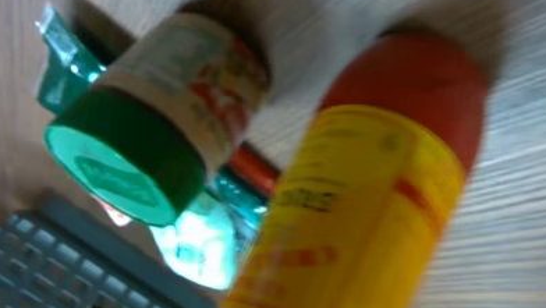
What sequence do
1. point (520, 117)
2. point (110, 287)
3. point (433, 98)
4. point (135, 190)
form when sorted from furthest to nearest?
point (110, 287)
point (135, 190)
point (520, 117)
point (433, 98)

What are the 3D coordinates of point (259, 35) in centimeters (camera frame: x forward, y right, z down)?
(21.2, -0.5, -5.4)

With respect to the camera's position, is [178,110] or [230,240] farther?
[230,240]

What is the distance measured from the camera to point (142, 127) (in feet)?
0.589

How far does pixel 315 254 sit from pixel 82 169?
0.129 metres

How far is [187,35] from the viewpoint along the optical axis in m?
0.205

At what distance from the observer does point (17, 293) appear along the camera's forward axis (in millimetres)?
565

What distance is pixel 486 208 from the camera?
21.7 centimetres

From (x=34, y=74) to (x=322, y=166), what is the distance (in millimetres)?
315

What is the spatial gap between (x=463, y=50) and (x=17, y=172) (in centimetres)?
62.3

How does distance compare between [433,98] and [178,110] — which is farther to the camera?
[178,110]

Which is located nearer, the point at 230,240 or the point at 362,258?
the point at 362,258

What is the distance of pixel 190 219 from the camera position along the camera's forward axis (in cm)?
33.9

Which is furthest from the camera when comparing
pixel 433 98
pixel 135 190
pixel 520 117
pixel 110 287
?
pixel 110 287

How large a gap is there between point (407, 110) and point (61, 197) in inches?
22.82

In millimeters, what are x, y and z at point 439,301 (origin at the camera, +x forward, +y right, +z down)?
(317, 123, 109)

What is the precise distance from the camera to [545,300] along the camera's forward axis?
249 millimetres

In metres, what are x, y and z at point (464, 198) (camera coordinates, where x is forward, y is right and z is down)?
(0.221, 0.098, 0.023)

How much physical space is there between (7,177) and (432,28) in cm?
68.6

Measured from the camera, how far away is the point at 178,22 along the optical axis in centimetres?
21.1

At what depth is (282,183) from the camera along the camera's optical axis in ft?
0.482

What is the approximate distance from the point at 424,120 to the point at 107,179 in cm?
13.6

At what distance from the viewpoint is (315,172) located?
13.7 cm
